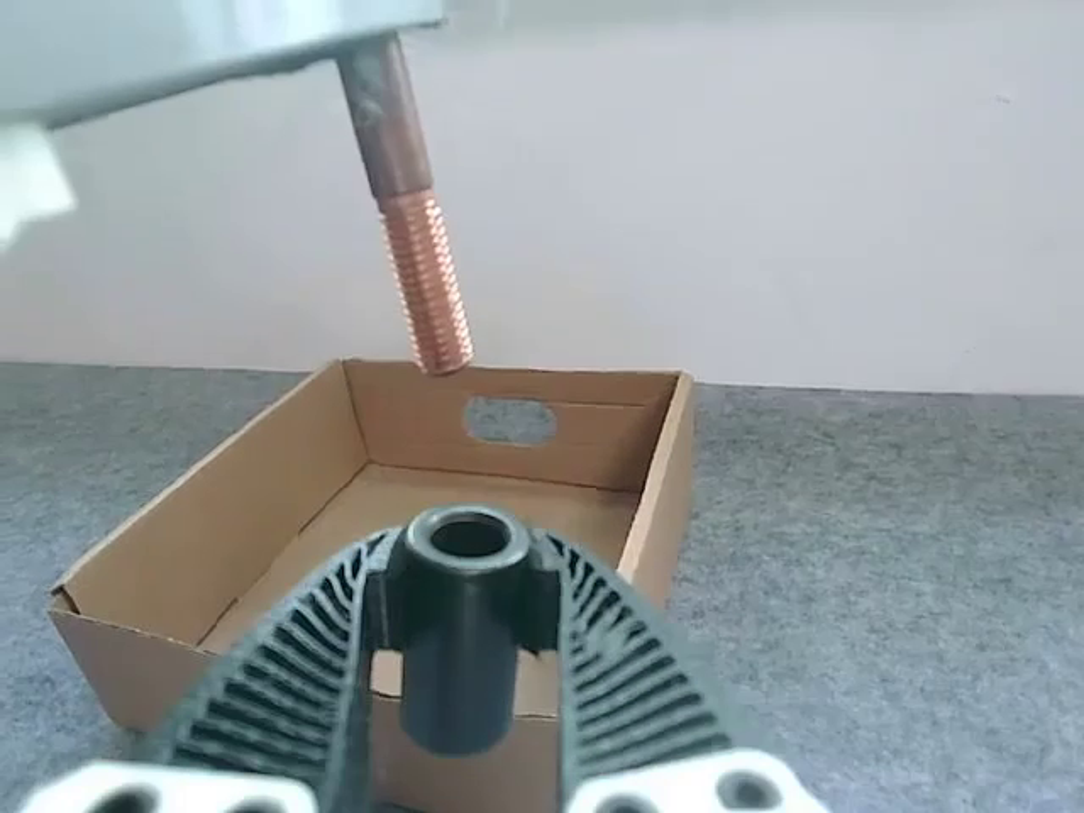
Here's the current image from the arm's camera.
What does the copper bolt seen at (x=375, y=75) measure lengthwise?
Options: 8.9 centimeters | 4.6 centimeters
4.6 centimeters

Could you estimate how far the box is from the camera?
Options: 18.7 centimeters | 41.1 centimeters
41.1 centimeters

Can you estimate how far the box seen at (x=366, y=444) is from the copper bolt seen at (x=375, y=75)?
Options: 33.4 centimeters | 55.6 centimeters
33.4 centimeters

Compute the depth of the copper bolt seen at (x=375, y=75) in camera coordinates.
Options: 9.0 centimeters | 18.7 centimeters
9.0 centimeters

